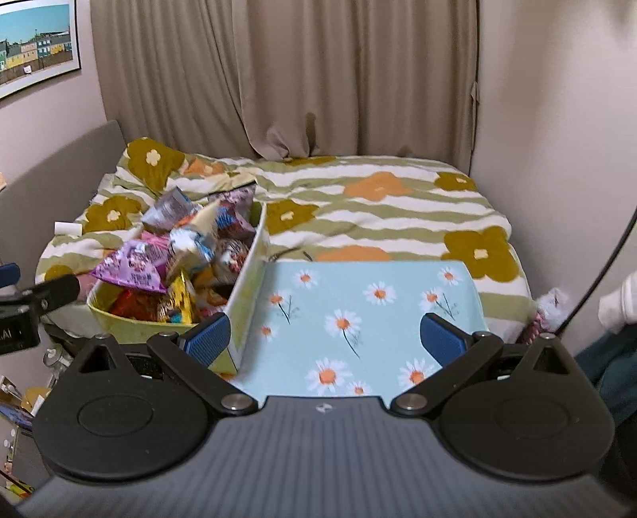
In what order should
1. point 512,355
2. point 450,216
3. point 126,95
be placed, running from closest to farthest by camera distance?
point 512,355, point 450,216, point 126,95

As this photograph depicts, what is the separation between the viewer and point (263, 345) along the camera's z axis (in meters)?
0.450

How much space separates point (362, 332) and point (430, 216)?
709 mm

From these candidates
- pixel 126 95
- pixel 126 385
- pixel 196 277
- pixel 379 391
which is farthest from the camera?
pixel 126 95

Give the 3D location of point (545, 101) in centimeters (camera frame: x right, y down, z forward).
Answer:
(81.3, -53.6, 75.4)

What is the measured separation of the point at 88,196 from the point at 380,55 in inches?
64.78

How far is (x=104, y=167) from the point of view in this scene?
127.4 cm

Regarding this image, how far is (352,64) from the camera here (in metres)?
1.276

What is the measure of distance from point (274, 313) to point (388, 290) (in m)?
0.210

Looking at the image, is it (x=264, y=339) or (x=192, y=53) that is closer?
(x=264, y=339)

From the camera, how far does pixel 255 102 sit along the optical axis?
1.329 metres

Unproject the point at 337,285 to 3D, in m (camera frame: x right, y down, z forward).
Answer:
(0.028, 0.068, 0.551)

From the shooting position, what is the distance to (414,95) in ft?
4.389

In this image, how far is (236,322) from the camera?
39.5 cm

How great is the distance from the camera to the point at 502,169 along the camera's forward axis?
1.165m

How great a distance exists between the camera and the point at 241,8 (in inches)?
40.26

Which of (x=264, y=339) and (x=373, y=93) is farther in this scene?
(x=373, y=93)

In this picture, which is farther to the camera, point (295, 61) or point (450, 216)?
point (295, 61)

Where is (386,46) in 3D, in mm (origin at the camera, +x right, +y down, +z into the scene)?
(319, -1013, 1212)

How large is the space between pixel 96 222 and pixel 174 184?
402 mm

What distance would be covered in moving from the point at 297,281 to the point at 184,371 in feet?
1.634

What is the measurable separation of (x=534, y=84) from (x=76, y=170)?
2069mm

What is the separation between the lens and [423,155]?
1.542 metres
